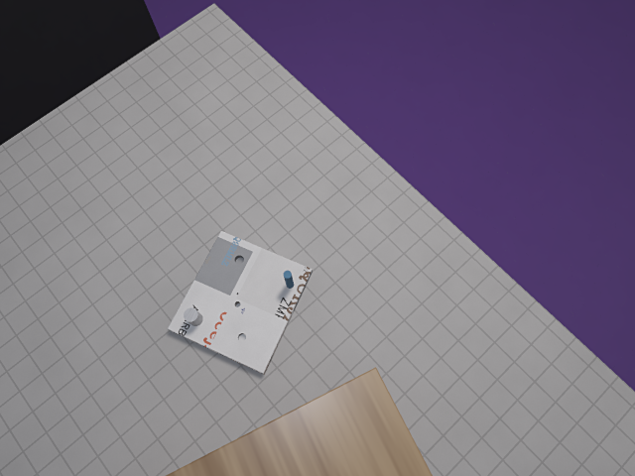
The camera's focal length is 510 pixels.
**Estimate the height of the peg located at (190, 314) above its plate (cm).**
1.7

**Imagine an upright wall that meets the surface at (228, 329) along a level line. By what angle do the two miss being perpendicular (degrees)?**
0

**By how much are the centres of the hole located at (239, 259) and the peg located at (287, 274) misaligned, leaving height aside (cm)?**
4.7

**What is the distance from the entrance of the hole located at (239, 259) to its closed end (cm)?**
0.6

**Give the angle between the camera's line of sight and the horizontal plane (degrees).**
69

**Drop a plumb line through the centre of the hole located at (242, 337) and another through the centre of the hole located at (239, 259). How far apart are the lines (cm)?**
6.3

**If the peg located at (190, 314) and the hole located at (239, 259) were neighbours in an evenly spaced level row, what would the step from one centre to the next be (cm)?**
5.8

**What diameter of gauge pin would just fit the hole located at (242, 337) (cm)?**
0.6

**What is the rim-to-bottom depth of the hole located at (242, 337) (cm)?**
0.5

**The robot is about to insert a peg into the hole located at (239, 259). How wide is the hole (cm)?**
0.8

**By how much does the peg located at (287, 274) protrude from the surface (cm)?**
2.9

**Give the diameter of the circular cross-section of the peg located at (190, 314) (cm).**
1.1

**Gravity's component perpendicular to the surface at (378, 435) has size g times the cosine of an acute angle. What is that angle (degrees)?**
0

